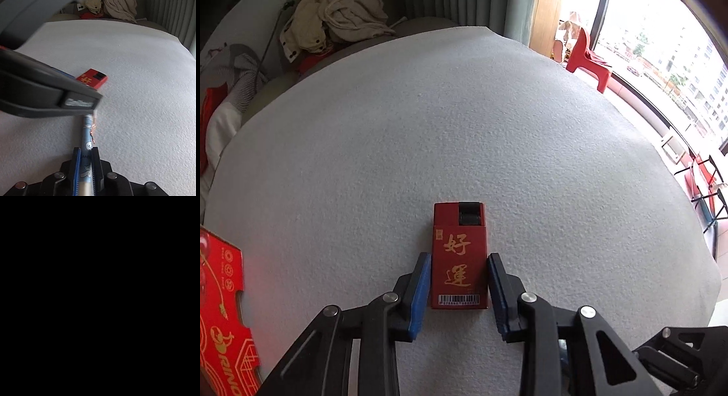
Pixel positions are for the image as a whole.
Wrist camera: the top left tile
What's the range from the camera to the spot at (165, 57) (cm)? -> Estimated at 28.7 cm.
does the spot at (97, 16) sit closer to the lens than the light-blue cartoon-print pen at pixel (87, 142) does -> Nope.
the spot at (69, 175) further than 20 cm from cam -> Nope.
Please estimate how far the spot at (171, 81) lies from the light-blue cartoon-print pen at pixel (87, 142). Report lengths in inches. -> The distance is about 7.9 in.
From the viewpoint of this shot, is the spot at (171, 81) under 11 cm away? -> Nope.
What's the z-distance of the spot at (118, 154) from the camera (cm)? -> Roughly 12.2 cm from the viewpoint.
